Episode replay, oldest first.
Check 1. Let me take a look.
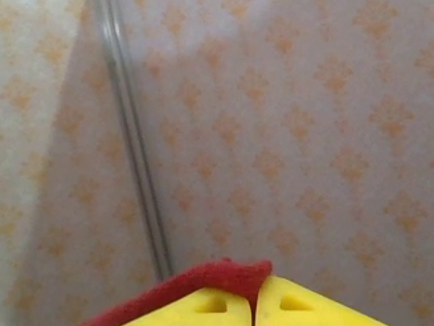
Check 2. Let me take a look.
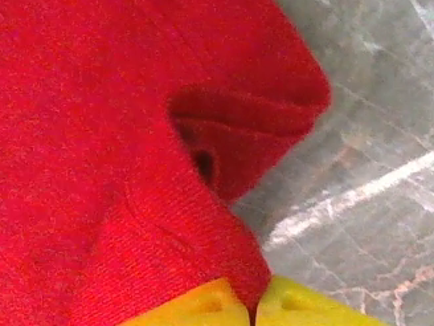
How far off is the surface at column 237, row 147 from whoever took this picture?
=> It's about 4.5 inches away.
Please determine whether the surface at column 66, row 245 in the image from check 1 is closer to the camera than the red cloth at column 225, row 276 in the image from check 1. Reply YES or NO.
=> NO
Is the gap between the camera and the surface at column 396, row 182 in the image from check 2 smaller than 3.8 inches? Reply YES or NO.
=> NO
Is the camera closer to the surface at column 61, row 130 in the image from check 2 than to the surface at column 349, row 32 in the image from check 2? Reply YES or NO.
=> NO
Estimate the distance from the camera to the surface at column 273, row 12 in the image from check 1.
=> Depth: 27.4 inches.
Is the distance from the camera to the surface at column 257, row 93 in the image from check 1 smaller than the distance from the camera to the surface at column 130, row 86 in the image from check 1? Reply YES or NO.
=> YES
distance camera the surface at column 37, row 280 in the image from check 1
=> About 33.9 inches from the camera.
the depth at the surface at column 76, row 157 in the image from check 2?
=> 5.1 inches from the camera.
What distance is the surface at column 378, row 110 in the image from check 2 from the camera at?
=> Around 4.4 inches.
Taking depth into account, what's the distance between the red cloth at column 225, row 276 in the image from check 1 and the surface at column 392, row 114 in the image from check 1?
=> Looks like 22.7 inches.
